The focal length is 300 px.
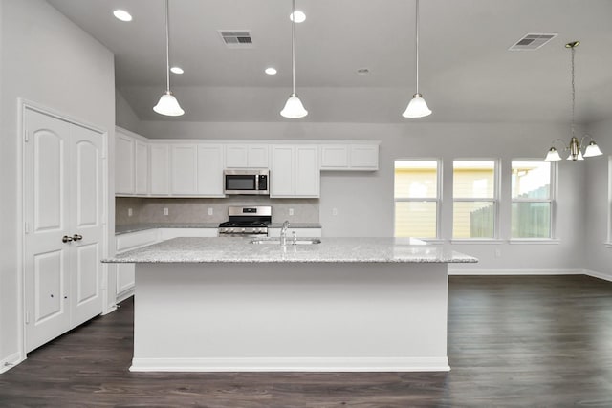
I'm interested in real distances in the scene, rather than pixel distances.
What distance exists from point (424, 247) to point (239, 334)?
167 centimetres

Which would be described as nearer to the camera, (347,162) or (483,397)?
(483,397)

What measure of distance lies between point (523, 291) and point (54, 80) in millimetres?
6365

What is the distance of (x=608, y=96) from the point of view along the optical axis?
459cm

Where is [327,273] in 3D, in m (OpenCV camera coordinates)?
(0.17, 0.56, 2.43)

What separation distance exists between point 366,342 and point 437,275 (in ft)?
2.54

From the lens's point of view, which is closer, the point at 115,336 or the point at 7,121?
the point at 7,121

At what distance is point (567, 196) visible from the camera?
18.5ft

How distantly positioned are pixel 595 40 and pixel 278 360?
4.65 meters

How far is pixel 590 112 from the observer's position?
5.10 metres

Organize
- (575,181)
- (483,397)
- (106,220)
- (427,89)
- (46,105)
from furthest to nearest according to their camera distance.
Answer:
(575,181) > (427,89) > (106,220) > (46,105) > (483,397)

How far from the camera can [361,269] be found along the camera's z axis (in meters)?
2.43

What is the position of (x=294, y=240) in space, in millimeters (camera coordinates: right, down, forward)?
(-115, 349, 2926)

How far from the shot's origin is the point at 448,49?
3523mm

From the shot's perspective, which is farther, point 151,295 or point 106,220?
point 106,220

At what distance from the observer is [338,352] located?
2.43 m

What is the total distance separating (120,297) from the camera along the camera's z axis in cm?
400

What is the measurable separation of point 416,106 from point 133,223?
4.84m

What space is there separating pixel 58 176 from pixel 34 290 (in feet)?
3.43

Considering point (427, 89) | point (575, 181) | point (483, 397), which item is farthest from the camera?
point (575, 181)

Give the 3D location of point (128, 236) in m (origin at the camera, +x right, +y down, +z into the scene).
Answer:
(-2.34, 0.43, 4.02)

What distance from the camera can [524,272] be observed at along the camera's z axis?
5.61 metres

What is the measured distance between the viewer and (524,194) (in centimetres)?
576
